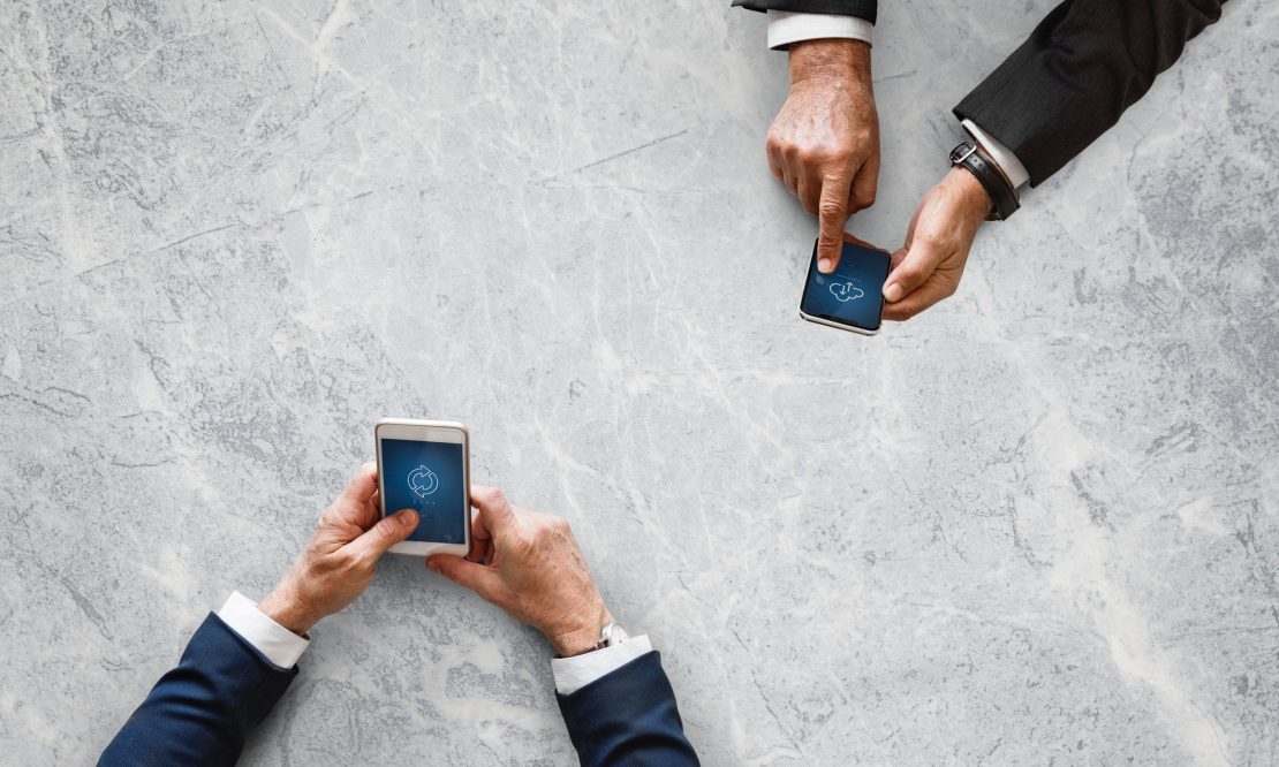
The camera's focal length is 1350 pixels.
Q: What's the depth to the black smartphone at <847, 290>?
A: 1.19 m.
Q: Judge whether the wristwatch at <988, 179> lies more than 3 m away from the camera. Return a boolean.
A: False
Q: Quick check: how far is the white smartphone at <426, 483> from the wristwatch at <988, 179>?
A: 0.56 m.
